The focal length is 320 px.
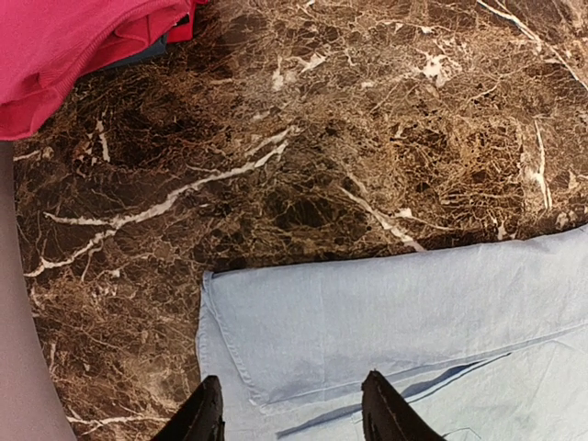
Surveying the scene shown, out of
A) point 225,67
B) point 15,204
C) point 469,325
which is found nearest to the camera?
point 469,325

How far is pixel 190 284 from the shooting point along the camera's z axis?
217 millimetres

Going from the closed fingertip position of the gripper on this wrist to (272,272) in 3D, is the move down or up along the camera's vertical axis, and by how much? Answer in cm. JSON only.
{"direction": "up", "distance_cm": 2.2}

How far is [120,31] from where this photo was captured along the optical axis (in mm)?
144

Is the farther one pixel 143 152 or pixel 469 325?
pixel 143 152

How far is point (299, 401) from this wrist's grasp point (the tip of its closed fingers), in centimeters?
12.6

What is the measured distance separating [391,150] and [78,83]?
0.897 ft

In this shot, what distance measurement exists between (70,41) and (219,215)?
0.477 feet

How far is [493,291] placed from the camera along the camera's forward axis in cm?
18.3

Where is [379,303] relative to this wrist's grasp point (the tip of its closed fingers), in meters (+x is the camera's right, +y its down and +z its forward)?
(0.058, -0.001, 0.102)

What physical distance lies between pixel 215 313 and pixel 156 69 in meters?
0.191

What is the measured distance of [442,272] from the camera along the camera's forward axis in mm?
188

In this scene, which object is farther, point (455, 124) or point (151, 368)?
point (151, 368)

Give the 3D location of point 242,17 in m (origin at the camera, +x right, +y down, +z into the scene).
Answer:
(-0.034, -0.159, 0.210)

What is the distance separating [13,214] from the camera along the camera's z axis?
0.772ft

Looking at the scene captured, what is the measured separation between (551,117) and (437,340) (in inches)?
8.03

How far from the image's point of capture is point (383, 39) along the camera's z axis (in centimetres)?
20.0

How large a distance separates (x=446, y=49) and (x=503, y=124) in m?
0.072

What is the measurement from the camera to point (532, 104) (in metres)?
0.188

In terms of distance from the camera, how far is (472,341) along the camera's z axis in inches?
7.32

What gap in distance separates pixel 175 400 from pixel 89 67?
10.09 inches

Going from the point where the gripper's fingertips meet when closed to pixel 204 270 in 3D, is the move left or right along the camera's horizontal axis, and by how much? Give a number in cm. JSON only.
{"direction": "left", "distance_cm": 6.0}

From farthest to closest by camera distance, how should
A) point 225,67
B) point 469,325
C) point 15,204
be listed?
point 15,204, point 225,67, point 469,325

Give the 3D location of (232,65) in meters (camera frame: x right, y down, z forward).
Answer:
(-0.039, -0.115, 0.211)

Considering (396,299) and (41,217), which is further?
(41,217)

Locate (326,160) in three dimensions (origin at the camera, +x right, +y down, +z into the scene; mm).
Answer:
(27, -41, 206)

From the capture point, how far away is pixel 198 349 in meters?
0.209
